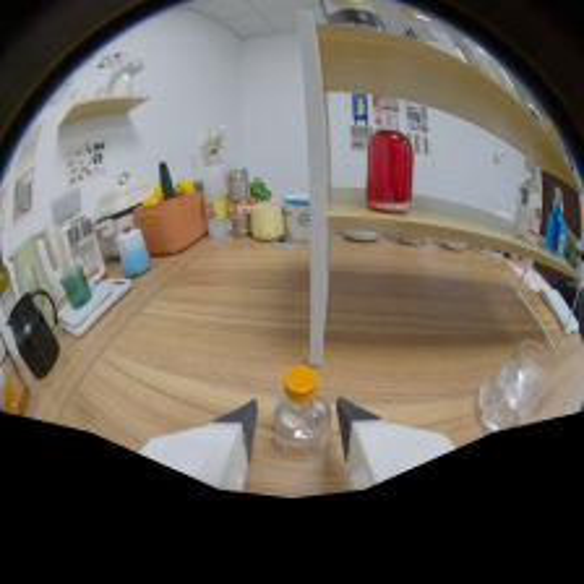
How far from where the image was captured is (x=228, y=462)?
0.214 feet

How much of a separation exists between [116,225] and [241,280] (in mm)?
453

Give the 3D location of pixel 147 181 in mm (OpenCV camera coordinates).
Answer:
(-462, -359, 549)

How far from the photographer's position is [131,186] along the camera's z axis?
0.49 meters

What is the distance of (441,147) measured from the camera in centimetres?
132.8

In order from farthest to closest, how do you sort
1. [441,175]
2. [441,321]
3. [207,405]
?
1. [441,175]
2. [441,321]
3. [207,405]

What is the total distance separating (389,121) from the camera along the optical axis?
12.4 cm

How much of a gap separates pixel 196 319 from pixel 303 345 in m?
0.16

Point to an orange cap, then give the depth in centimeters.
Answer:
[301, 381], 10.9 centimeters

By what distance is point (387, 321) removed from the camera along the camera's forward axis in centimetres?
29.2

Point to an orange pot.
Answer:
[173, 222]

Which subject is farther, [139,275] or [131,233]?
[139,275]

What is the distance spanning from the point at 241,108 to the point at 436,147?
68.72 inches

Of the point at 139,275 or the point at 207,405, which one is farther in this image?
the point at 139,275

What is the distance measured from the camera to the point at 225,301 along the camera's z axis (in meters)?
0.35

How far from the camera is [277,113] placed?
1473mm

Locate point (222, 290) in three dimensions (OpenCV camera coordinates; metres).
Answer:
(-0.120, -0.005, 0.384)

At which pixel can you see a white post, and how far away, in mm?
(314,196), 141 mm

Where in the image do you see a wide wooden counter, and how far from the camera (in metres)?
(196, 340), 0.277 metres

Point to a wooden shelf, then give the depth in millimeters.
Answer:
(444, 225), 136 millimeters

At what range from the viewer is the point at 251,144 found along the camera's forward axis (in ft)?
5.46

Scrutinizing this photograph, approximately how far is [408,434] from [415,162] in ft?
6.89

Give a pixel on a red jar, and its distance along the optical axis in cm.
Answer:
(389, 170), 13.8 cm
